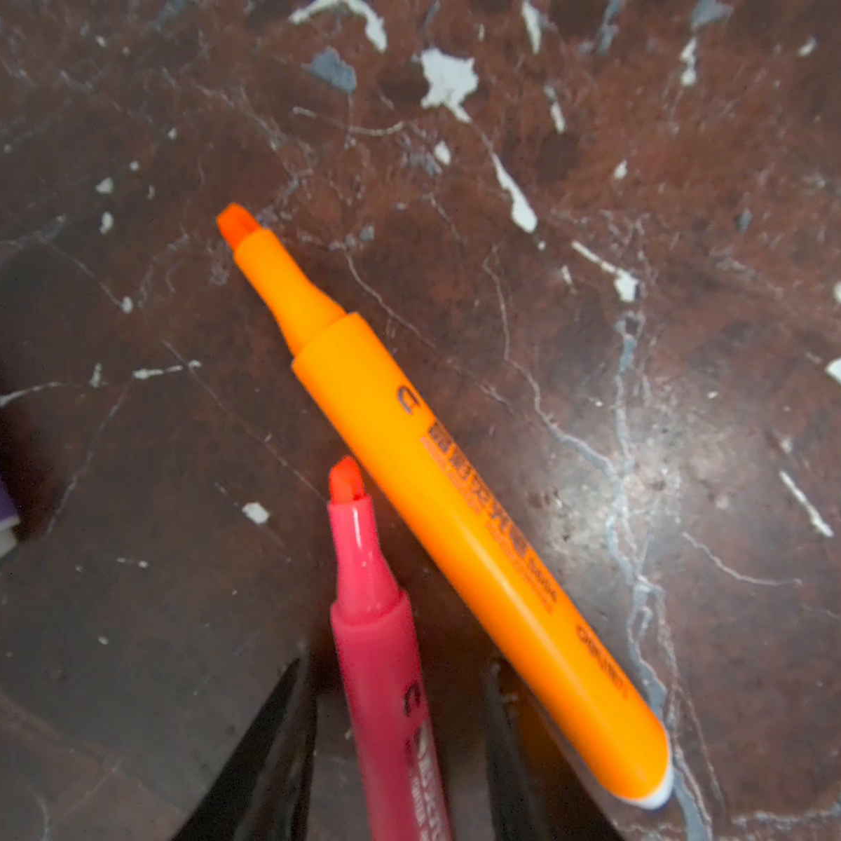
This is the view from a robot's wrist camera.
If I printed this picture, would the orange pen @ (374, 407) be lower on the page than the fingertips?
no

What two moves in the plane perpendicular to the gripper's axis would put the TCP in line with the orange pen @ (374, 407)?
left by 0.4 cm; up by 5.4 cm

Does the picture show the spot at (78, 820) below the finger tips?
yes

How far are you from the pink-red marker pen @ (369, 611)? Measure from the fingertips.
2.2 cm

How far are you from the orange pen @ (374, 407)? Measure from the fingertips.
5.5 cm

